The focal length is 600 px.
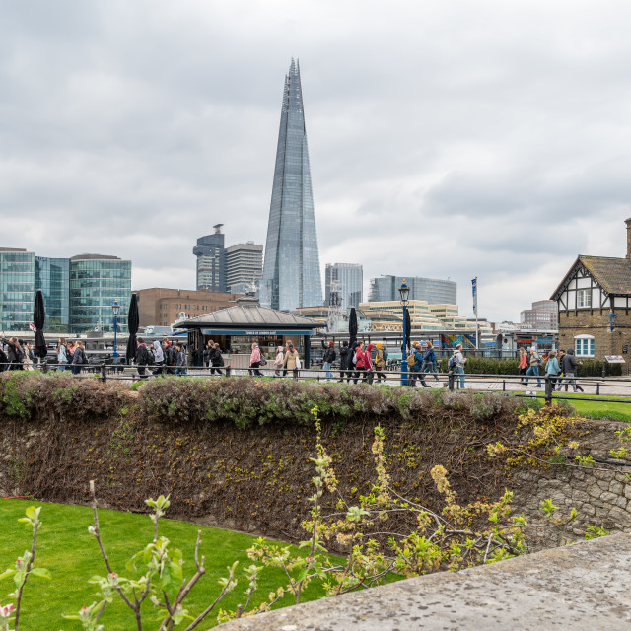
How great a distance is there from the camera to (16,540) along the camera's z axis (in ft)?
47.6

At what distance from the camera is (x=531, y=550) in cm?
1179

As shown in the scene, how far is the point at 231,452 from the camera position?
16.3 m

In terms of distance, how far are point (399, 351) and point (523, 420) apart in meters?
47.4

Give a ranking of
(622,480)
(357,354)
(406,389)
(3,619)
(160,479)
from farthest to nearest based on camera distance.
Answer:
1. (357,354)
2. (160,479)
3. (406,389)
4. (622,480)
5. (3,619)

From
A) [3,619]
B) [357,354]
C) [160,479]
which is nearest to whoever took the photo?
[3,619]

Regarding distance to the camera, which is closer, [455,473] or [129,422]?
[455,473]

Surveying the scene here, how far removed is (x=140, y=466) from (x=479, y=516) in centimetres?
986

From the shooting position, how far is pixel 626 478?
1102 cm

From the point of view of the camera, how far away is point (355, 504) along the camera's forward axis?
14.4 m

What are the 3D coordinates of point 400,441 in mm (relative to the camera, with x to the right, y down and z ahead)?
(1948, 2871, 13742)

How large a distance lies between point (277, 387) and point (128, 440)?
5.67 metres

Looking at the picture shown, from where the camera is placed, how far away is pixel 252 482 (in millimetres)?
15859

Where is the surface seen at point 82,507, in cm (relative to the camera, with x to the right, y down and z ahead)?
(-692, 569, 1786)

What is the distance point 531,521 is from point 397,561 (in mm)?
5266

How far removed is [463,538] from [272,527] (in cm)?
516

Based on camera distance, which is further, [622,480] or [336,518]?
[336,518]

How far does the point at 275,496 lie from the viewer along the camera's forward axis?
50.7 feet

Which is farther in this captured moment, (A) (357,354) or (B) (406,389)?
(A) (357,354)

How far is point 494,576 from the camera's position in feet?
10.6

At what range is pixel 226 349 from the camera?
29.6 meters

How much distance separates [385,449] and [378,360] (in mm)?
10136

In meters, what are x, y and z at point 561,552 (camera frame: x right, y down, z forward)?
(1.49, 1.43, 3.63)
